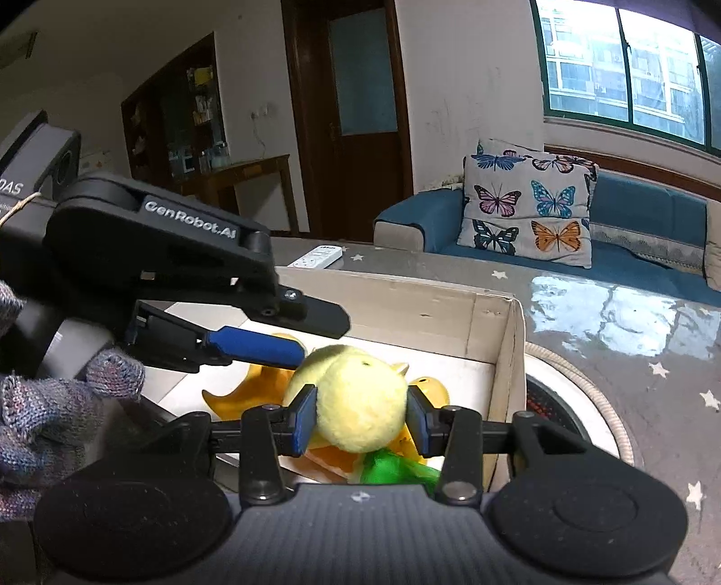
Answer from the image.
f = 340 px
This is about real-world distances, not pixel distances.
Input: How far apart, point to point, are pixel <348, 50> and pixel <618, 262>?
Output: 219.6 centimeters
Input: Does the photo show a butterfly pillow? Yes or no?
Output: yes
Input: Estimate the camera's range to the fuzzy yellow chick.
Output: 12.7 centimeters
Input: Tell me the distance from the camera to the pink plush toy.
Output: not in frame
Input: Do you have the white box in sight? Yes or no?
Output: yes
